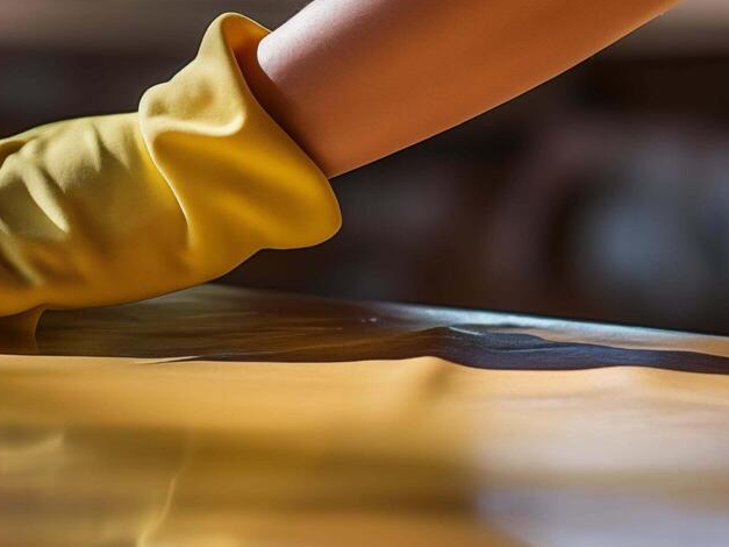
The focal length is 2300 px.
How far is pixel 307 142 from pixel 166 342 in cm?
11

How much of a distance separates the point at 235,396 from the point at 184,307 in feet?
0.94

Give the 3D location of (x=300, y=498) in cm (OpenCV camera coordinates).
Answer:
(-2, 7, 67)

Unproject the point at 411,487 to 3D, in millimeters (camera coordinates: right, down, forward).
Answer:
(14, 64, 697)

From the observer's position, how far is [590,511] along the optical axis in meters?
0.67

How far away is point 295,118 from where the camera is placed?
99 centimetres

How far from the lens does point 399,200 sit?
116 inches

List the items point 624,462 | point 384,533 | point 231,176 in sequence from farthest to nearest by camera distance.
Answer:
point 231,176
point 624,462
point 384,533

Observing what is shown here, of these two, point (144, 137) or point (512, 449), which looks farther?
point (144, 137)

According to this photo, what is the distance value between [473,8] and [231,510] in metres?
0.34

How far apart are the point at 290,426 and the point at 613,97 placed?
1.99m

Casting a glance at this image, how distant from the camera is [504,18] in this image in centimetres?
94

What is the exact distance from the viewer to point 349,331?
41.4 inches

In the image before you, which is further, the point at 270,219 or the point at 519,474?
the point at 270,219

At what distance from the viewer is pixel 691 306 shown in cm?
278

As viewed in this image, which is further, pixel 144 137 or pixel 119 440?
pixel 144 137

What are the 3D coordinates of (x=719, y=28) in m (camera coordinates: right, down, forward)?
(0.46, -0.32, 3.00)

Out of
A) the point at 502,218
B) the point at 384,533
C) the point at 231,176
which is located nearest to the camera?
the point at 384,533

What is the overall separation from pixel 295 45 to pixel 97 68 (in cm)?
195

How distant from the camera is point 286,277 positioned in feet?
10.1

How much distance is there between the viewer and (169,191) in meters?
1.02

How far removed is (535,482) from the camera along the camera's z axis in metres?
0.71

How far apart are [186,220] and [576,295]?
190 cm
